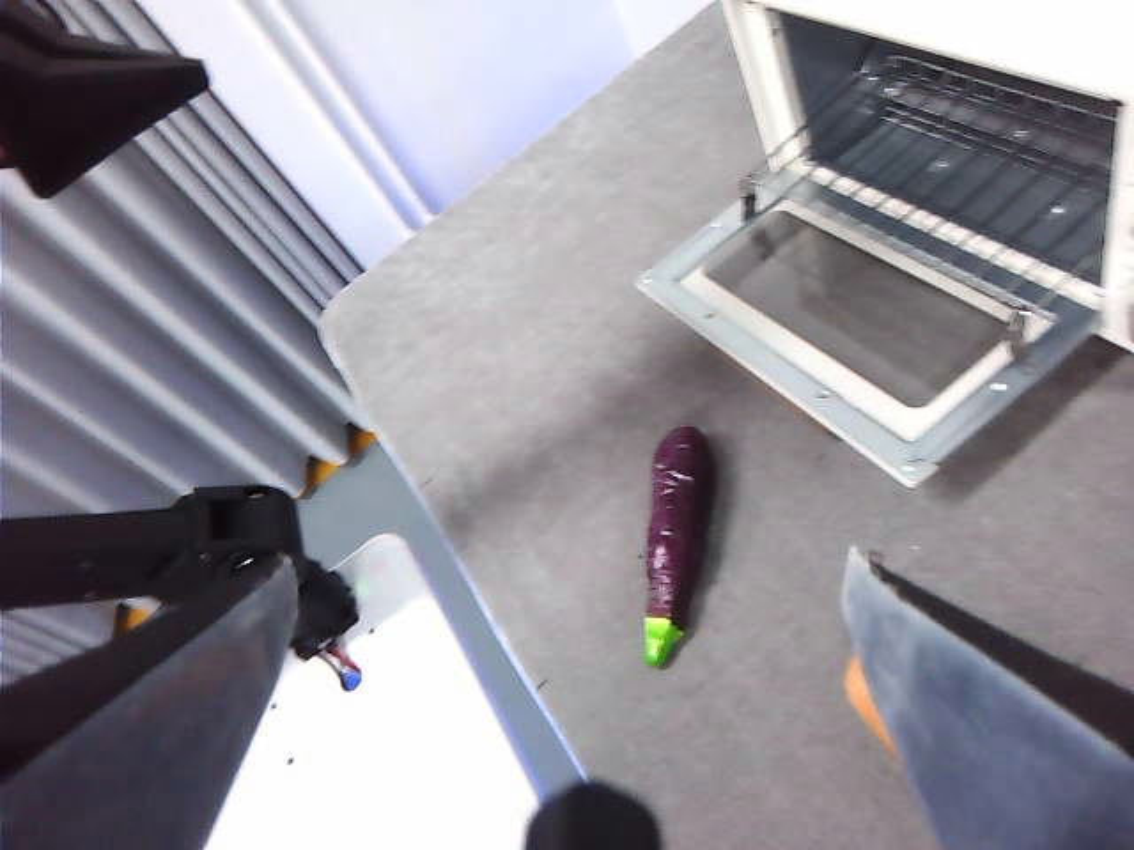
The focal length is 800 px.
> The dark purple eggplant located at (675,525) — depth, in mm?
527 mm
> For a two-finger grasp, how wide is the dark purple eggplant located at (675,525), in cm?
4.2 cm
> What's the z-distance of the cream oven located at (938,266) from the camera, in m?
0.555 m
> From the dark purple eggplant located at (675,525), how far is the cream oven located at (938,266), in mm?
256 mm
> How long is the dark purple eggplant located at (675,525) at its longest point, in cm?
16.0 cm
